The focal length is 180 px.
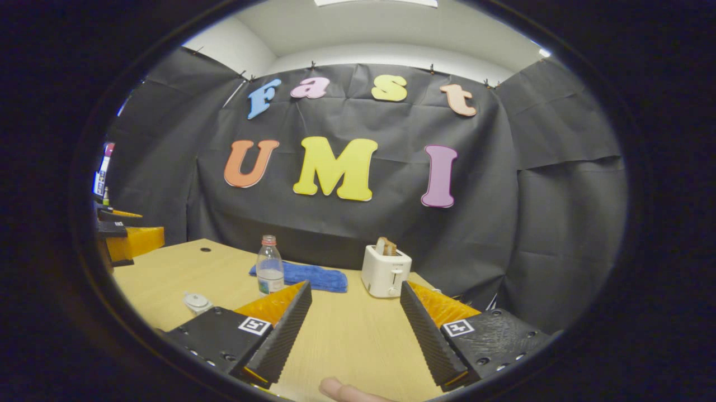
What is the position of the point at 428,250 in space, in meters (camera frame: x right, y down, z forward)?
(0.303, 0.229, 0.730)

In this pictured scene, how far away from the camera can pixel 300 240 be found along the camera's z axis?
2.498 feet

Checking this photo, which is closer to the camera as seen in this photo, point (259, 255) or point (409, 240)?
point (259, 255)

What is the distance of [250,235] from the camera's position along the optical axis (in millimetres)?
774

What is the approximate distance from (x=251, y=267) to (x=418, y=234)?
2.340ft

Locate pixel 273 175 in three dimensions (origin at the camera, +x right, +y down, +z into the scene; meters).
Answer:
(-0.423, -0.169, 0.798)

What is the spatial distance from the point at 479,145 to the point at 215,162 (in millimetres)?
1492

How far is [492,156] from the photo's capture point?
62.7 cm

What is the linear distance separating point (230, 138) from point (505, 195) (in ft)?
5.13

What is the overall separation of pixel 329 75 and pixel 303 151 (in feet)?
2.20

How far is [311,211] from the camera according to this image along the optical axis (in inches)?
30.06

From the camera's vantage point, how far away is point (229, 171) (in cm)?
81.7

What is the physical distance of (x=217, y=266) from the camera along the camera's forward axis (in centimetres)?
49.3

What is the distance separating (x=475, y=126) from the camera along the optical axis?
657 mm

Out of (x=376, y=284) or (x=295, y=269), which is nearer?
(x=376, y=284)

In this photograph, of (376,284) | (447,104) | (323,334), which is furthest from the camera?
(447,104)

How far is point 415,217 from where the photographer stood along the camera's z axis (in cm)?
71.9

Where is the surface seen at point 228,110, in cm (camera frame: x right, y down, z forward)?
(-101.2, -83.4, 90.9)

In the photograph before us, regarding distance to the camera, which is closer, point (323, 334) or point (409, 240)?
point (323, 334)

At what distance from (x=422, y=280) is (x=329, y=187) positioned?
0.61 metres

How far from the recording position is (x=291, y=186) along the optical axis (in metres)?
0.79

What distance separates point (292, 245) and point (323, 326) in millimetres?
510

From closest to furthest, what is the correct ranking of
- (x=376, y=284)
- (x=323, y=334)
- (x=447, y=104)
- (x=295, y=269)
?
(x=323, y=334) → (x=376, y=284) → (x=295, y=269) → (x=447, y=104)
